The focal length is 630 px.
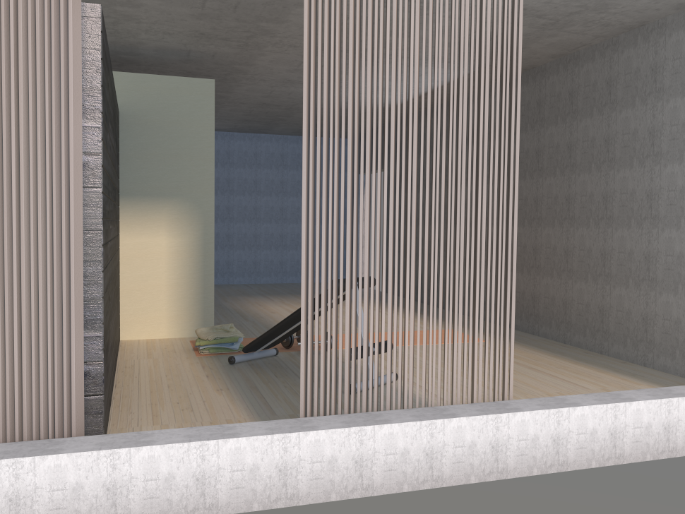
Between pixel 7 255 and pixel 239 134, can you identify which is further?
pixel 239 134

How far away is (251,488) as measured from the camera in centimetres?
255

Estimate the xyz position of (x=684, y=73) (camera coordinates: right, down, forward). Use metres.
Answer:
(2.57, -1.38, 4.72)

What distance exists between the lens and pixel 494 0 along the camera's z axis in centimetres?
301

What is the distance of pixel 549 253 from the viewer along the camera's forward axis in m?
6.28

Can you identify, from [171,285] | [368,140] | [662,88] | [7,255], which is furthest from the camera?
[171,285]

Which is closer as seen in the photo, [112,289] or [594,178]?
[112,289]

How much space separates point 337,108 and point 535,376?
288cm

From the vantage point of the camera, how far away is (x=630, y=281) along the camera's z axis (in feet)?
17.2

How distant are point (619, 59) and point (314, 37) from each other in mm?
3661

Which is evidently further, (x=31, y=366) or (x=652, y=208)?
(x=652, y=208)

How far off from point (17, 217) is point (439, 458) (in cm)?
204

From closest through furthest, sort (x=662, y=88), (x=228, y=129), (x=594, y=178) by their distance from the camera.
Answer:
(x=662, y=88), (x=594, y=178), (x=228, y=129)

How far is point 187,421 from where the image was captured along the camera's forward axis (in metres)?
3.53

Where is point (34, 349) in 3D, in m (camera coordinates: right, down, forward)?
(-1.21, 0.36, 2.46)

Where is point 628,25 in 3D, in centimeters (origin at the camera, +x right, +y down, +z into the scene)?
(233, -188, 511)

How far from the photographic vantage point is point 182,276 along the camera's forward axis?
6.06m

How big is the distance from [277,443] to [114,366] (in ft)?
7.74

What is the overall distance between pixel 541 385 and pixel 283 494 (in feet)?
8.23

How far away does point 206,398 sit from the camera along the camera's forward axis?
4.00 m

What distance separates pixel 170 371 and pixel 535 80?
4593mm

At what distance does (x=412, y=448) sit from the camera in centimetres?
277

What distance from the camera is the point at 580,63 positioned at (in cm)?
582
